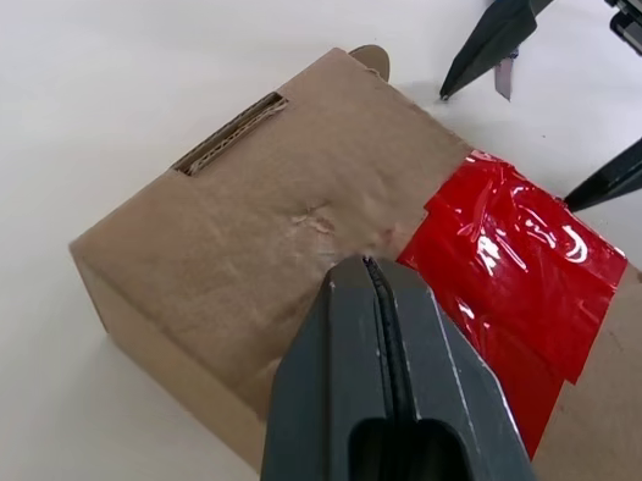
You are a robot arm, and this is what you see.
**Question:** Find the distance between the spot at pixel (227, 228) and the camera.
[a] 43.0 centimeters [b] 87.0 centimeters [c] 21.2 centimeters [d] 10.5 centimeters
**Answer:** [d] 10.5 centimeters

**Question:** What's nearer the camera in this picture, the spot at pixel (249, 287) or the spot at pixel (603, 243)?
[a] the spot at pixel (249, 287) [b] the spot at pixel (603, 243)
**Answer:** [a] the spot at pixel (249, 287)

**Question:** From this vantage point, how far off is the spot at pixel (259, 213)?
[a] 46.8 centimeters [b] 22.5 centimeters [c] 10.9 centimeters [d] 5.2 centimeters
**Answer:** [c] 10.9 centimeters

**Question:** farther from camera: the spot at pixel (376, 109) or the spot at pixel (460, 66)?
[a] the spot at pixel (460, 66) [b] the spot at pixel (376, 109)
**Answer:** [a] the spot at pixel (460, 66)

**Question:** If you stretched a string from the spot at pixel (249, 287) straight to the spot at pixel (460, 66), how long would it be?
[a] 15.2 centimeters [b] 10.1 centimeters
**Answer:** [a] 15.2 centimeters

